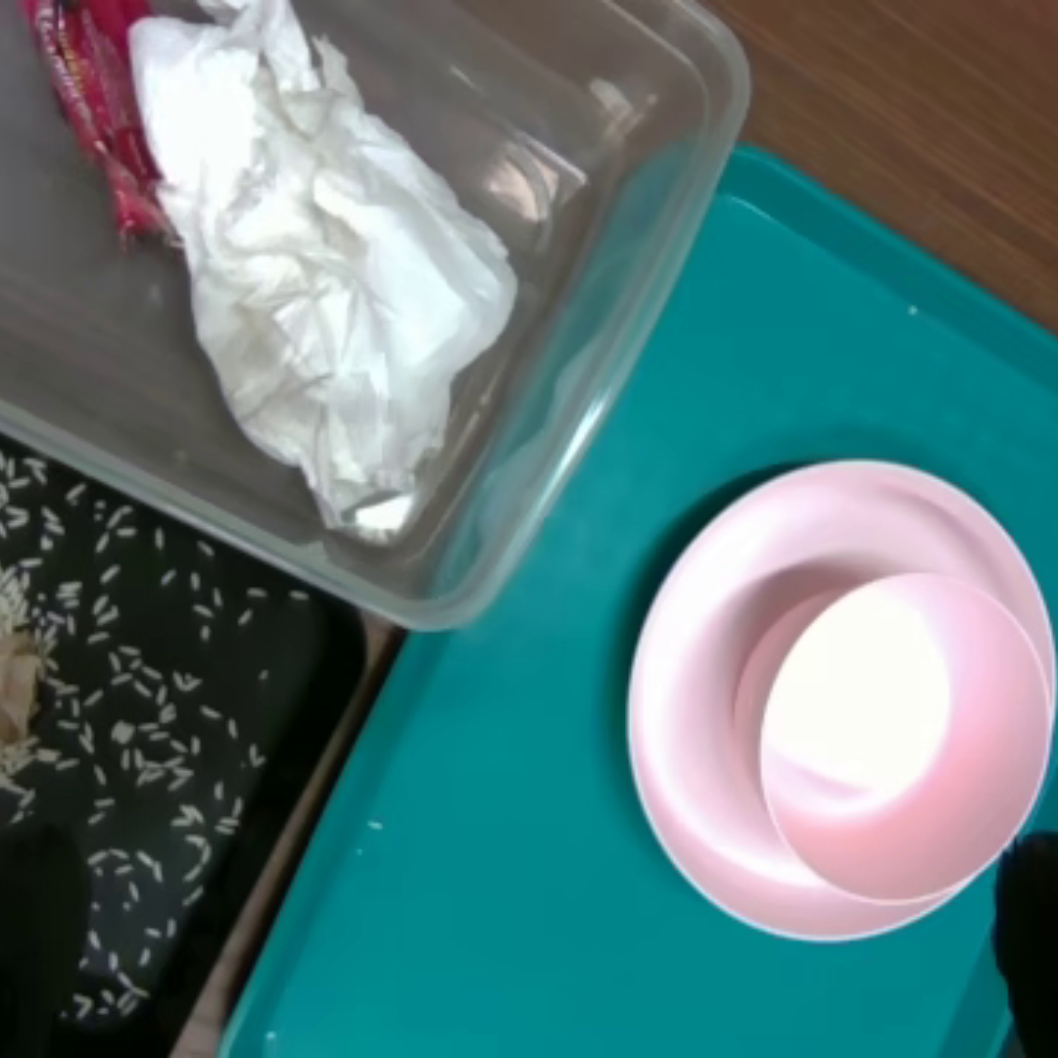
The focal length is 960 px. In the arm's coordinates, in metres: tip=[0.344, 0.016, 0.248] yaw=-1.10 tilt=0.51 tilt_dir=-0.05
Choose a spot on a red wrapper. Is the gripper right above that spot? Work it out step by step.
Red wrapper: pixel (89, 45)
Going straight down, the gripper lands at: (353, 611)
Gap right in the picture ~ -0.080 m
Gap up in the picture ~ 0.167 m
Picture right, in the arm's axes = (cos(yaw), sin(yaw)) = (cos(-1.10), sin(-1.10)) = (0.454, -0.891)
Picture up, in the arm's axes = (-sin(yaw), cos(yaw)) = (0.891, 0.454)
Move = gap right * picture right + gap up * picture up = -0.080 * (0.454, -0.891) + 0.167 * (0.891, 0.454) = (0.112, 0.147) m
Target = tip + move = (0.344, 0.016) + (0.112, 0.147) = (0.456, 0.163) m
Length of the move = sqrt(0.112**2 + 0.147**2) = 0.185 m
Lined up (within 0.02 m)? 0.185 >= 0.02, so no
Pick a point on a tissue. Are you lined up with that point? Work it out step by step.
Tissue: pixel (351, 274)
Going straight down, the gripper lands at: (353, 611)
Gap right in the picture ~ -0.004 m
Gap up in the picture ~ 0.110 m
Picture right, in the arm's axes = (cos(yaw), sin(yaw)) = (cos(-1.10), sin(-1.10)) = (0.454, -0.891)
Picture up, in the arm's axes = (-sin(yaw), cos(yaw)) = (0.891, 0.454)
Move = gap right * picture right + gap up * picture up = -0.004 * (0.454, -0.891) + 0.110 * (0.891, 0.454) = (0.096, 0.054) m
Target = tip + move = (0.344, 0.016) + (0.096, 0.054) = (0.440, 0.070) m
Length of the move = sqrt(0.096**2 + 0.054**2) = 0.110 m
Lined up (within 0.02 m)? 0.110 >= 0.02, so no
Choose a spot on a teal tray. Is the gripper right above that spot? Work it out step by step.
Teal tray: pixel (495, 927)
Going straight down, the gripper lands at: (353, 611)
Gap right in the picture ~ 0.054 m
Gap up in the picture ~ -0.121 m
Picture right, in the arm's axes = (cos(yaw), sin(yaw)) = (cos(-1.10), sin(-1.10)) = (0.454, -0.891)
Picture up, in the arm's axes = (-sin(yaw), cos(yaw)) = (0.891, 0.454)
Move = gap right * picture right + gap up * picture up = 0.054 * (0.454, -0.891) + (-0.121) * (0.891, 0.454) = (-0.083, -0.103) m
Target = tip + move = (0.344, 0.016) + (-0.083, -0.103) = (0.261, -0.087) m
Length of the move = sqrt((-0.083)**2 + (-0.103)**2) = 0.132 m
Lined up (within 0.02 m)? 0.132 >= 0.02, so no
